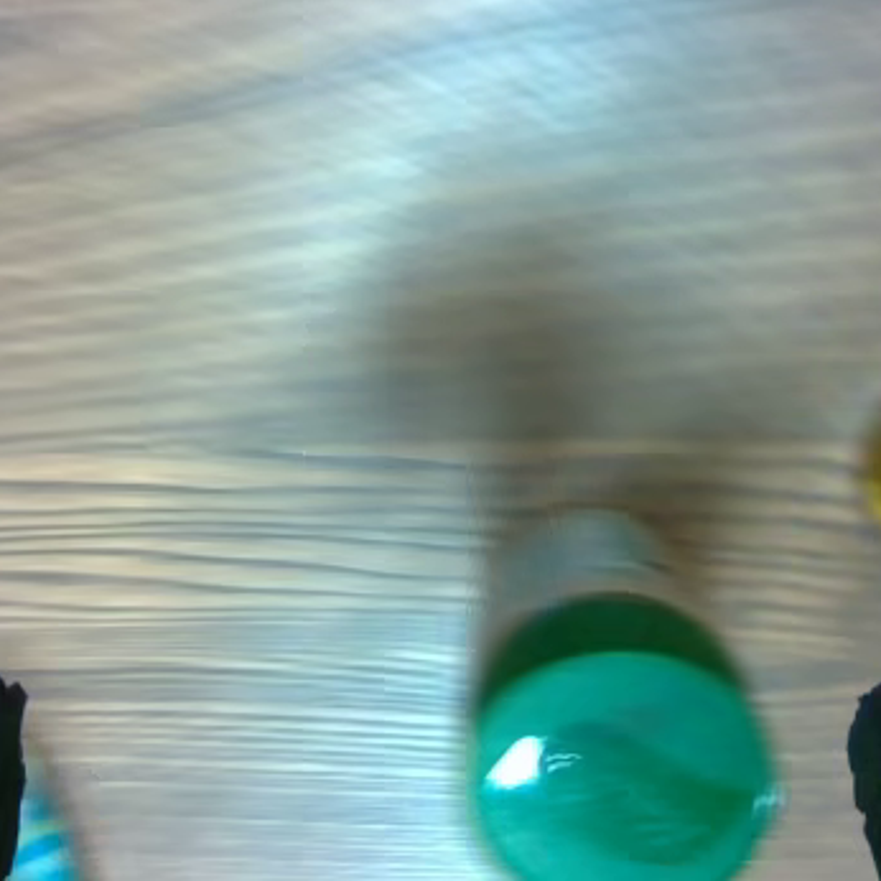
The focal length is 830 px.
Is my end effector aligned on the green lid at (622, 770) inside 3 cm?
no
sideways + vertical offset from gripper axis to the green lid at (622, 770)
3.2 cm to the right and 5.6 cm down
